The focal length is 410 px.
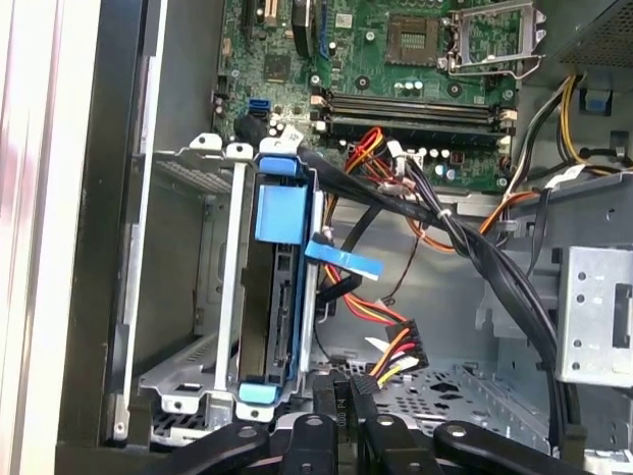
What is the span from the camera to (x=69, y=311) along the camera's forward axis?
172mm

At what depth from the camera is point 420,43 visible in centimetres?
32.8

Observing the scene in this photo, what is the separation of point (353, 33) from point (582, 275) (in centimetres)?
25.6

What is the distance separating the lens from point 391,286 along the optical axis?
0.339m

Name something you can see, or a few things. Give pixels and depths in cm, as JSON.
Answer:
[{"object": "black connector", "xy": [363, 384], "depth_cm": 15.0}, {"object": "disk", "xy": [269, 296], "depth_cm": 19.1}]

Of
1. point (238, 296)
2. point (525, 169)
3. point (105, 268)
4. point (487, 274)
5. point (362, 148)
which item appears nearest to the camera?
point (105, 268)

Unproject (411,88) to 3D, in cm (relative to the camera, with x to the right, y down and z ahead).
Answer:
(7.5, -11.9, 32.1)

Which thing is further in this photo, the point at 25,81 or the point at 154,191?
the point at 25,81

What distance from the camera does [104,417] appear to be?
172 mm

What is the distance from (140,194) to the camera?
0.179m

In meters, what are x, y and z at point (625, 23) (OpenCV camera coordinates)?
(0.188, -0.130, 0.244)

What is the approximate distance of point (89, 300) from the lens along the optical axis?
0.171 meters

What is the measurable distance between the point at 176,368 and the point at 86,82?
0.923 feet

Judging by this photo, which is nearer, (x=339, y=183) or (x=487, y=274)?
(x=487, y=274)

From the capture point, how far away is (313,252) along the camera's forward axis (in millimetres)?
172

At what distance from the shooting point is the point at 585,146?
1.084ft

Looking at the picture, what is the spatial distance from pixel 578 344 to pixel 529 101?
231 millimetres

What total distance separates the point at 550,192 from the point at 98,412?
10.71 inches
